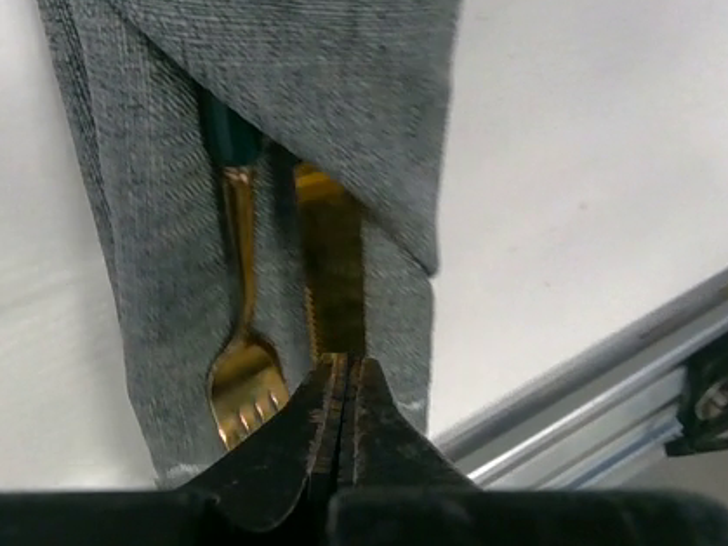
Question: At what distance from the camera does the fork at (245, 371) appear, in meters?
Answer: 0.188 meters

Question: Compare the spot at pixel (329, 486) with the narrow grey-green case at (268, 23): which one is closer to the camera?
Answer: the spot at pixel (329, 486)

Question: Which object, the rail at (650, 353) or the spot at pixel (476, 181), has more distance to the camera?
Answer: the rail at (650, 353)

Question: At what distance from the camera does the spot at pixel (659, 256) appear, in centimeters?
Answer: 27.8 centimeters

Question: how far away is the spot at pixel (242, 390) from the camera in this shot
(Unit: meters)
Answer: 0.191 meters

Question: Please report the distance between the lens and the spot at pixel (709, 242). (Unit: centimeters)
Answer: 29.0 centimeters

